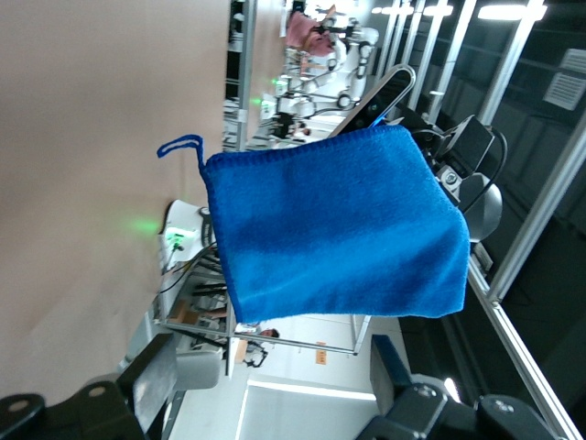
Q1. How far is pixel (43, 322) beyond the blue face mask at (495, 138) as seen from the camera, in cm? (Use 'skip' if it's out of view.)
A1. skip

